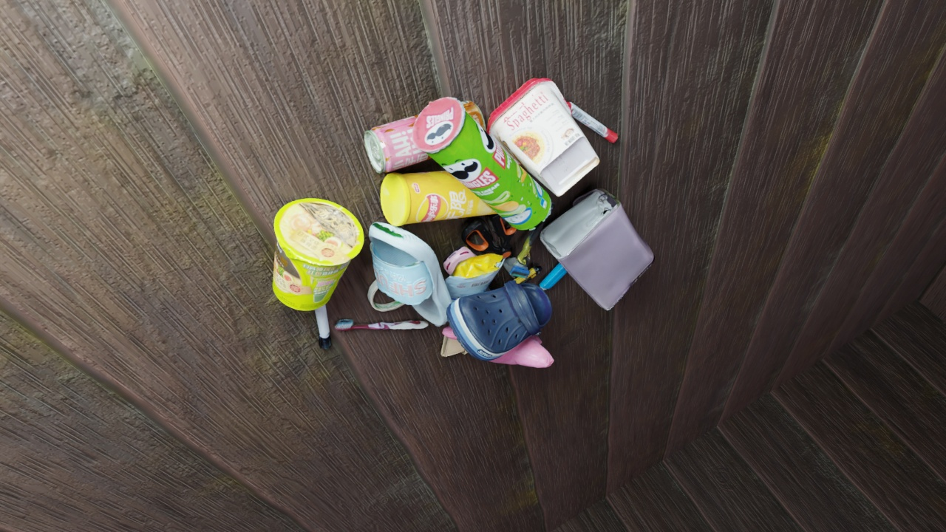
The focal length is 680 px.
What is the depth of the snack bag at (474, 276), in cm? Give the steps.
Edges: (443, 265), (503, 265)
Physical size parallel to the image plane ≈ 9.8 cm
Size in the image = 503 - 443 = 60 px
Distance = focal length × physical size / size in the image = 680 × 9.8 / 60 = 111.1 cm
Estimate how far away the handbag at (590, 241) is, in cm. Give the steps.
Edges: (566, 211), (635, 281)
Physical size parallel to the image plane ≈ 17.6 cm
Size in the image = √((635 - 566)² + (281 - 211)²) = 98 px
Distance = focal length × physical size / size in the image = 680 × 17.6 / 98 = 122.1 cm
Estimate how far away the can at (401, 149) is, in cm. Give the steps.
Edges: (366, 154), (484, 119)
Physical size parallel to the image plane ≈ 15.6 cm
Size in the image = √((484 - 366)² + (154 - 119)²) = 123 px
Distance = focal length × physical size / size in the image = 680 × 15.6 / 123 = 86.2 cm
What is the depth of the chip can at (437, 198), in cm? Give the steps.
Edges: (385, 219), (489, 206)
Physical size parallel to the image plane ≈ 14.7 cm
Size in the image = √((489 - 385)² + (219 - 206)²) = 105 px
Distance = focal length × physical size / size in the image = 680 × 14.7 / 105 = 95.2 cm
